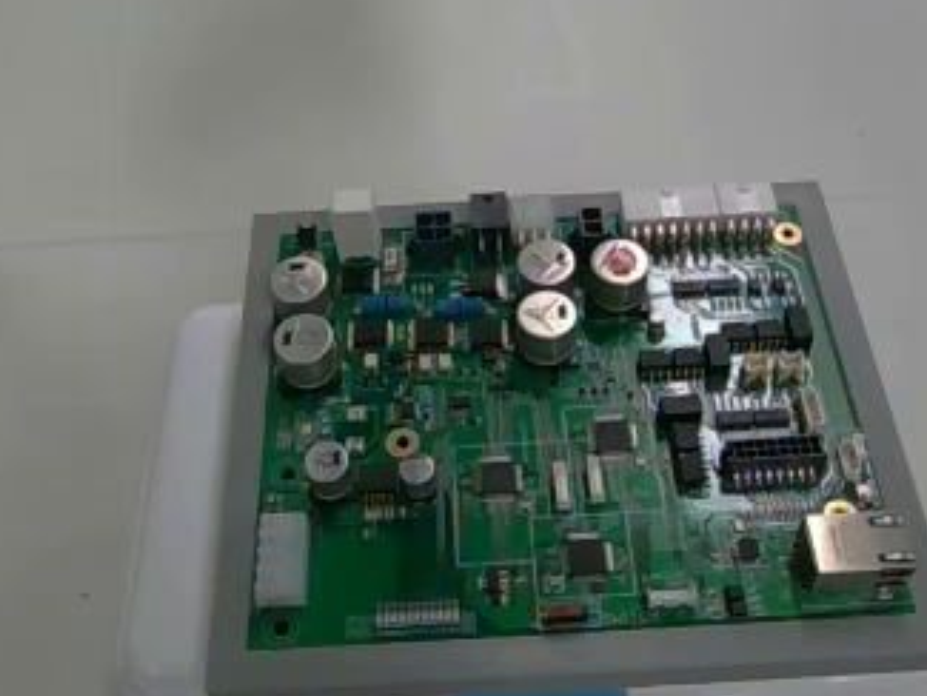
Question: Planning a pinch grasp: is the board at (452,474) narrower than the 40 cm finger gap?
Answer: Yes

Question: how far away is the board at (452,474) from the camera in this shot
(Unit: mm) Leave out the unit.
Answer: 313

